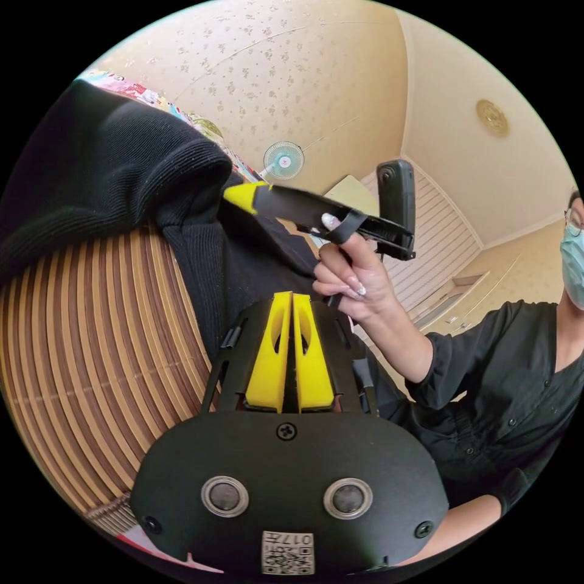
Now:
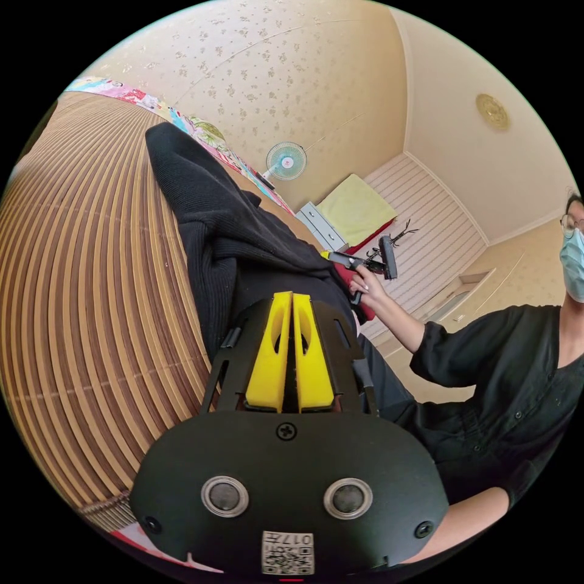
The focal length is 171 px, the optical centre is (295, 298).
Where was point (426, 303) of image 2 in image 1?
[419, 304]
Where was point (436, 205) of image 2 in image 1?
[431, 208]
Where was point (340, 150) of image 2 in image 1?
[337, 151]
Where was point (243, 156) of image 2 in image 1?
[240, 154]
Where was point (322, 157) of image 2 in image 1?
[319, 158]
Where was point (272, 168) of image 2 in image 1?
[269, 167]
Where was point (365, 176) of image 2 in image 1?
[362, 178]
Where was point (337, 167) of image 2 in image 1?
[334, 168]
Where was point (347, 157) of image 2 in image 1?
[344, 158]
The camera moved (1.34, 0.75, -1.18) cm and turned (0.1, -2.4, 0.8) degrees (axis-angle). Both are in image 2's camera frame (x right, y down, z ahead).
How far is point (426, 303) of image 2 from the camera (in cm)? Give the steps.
Same point in image 1: (419, 304)
Lens distortion: too large to triangulate
Estimated depth ≈ 284.3 cm
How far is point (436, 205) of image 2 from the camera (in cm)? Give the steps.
Same point in image 1: (431, 208)
Lens distortion: too large to triangulate
Estimated depth ≈ 261.2 cm
